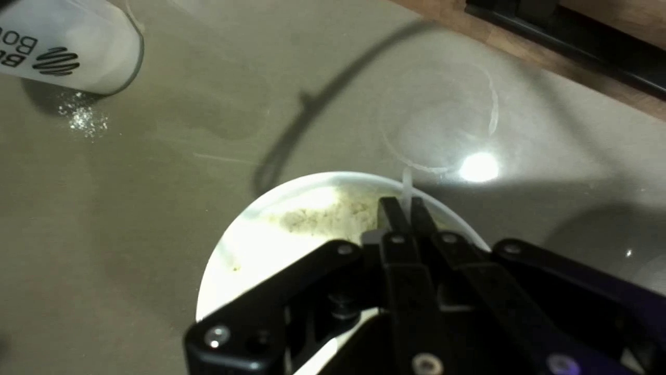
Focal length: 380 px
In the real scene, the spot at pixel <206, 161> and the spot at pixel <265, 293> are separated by 20.7 cm, point to point.
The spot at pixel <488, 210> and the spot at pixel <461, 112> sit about 6.1 cm from each other.
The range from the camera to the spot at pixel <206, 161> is 28.5 cm.
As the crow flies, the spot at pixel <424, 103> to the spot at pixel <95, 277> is 29.4 cm.
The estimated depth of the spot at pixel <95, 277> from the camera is 31.6 cm.
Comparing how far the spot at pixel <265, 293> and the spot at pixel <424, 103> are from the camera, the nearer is the spot at pixel <265, 293>.
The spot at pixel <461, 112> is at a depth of 23.1 cm.
